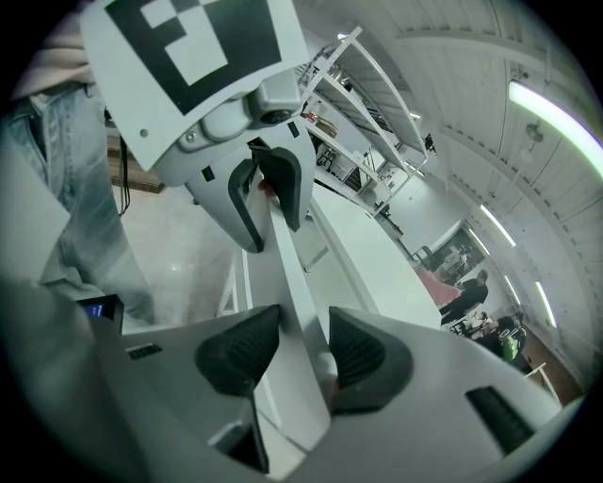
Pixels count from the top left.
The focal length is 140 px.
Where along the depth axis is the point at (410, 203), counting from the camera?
around 488.9 cm
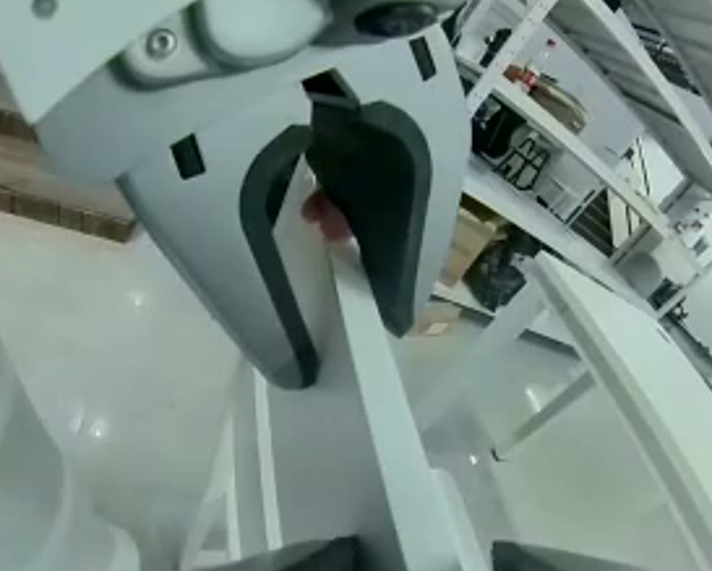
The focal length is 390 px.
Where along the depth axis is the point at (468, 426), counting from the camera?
around 143.6 cm
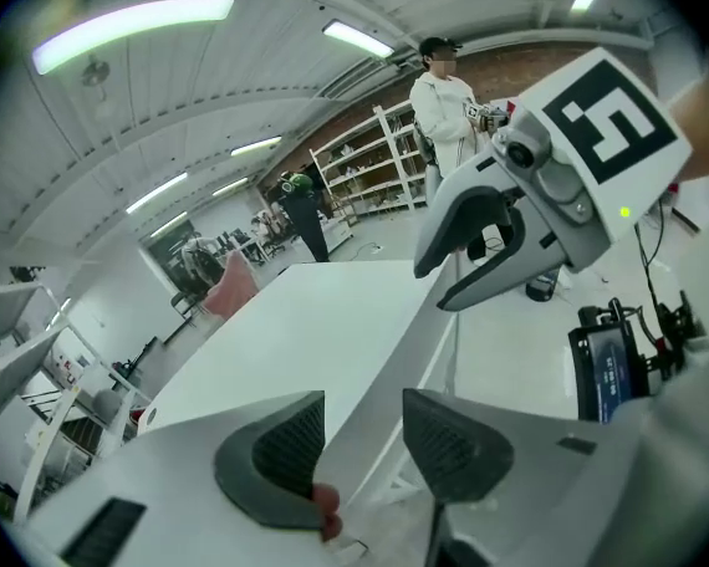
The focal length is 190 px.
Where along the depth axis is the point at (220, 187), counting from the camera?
around 479.0 cm
